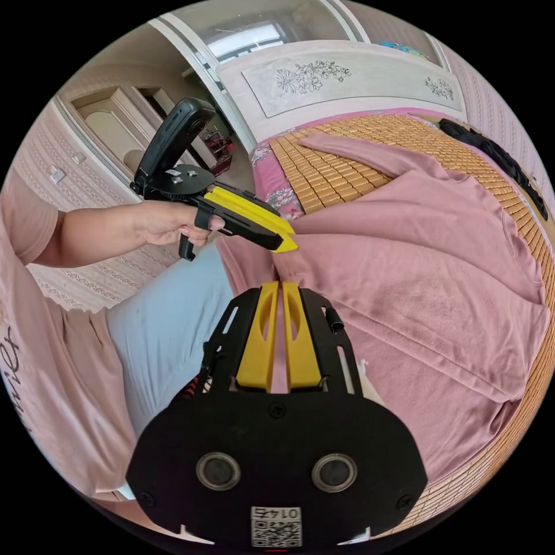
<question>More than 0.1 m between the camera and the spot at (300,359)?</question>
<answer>no</answer>
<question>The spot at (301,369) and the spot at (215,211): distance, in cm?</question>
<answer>13.4 cm</answer>
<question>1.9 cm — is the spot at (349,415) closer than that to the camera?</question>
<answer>no</answer>
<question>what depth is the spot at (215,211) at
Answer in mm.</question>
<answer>127 mm</answer>
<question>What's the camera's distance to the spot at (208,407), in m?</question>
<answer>0.043 m</answer>
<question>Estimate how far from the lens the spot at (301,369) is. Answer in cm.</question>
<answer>6.2 cm</answer>
